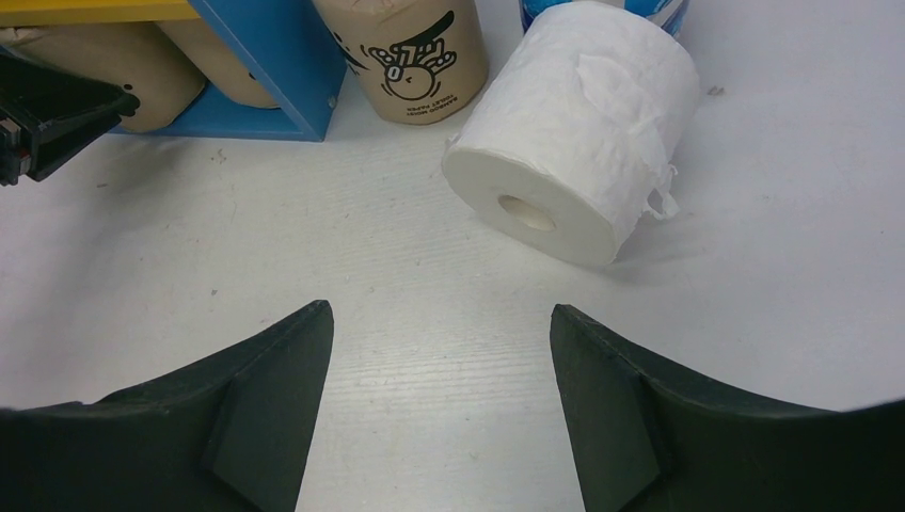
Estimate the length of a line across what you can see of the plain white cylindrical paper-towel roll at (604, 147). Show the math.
True span ≈ 10.6 cm
Endpoints: (500, 74), (669, 192)
Span in pixels = sqrt((669 - 500)^2 + (192 - 74)^2) = 206 px
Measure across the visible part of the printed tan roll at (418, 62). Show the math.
True span ≈ 10.3 cm
Endpoints: (348, 62), (487, 62)
Span in pixels = 487 - 348 = 139 px
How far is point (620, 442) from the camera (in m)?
0.09
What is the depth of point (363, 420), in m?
0.30
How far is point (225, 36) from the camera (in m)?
0.28
